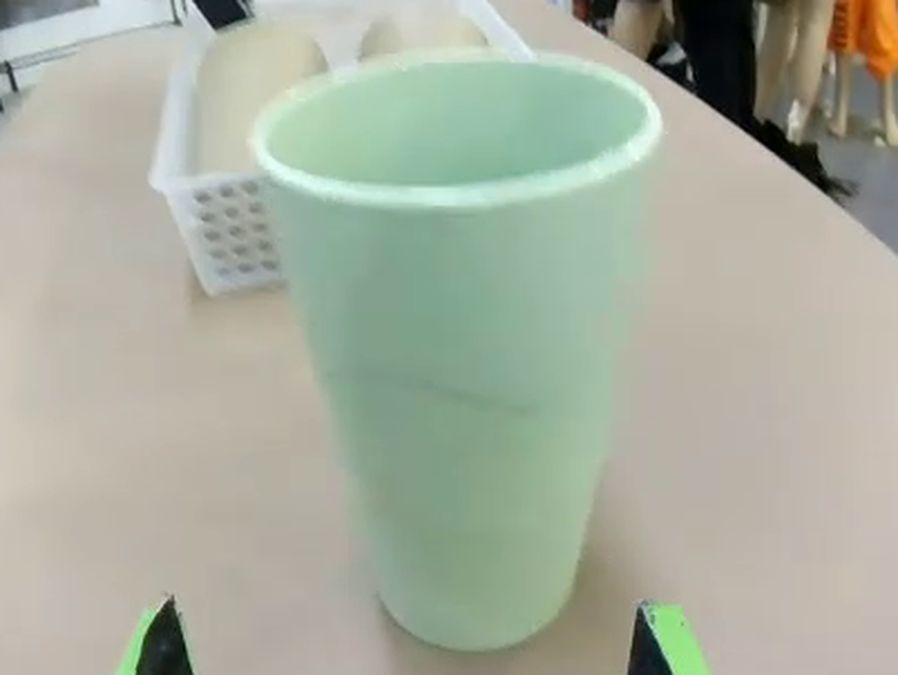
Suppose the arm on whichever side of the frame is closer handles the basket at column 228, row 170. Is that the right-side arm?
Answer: no
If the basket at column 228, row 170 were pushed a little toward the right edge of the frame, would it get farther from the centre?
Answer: no
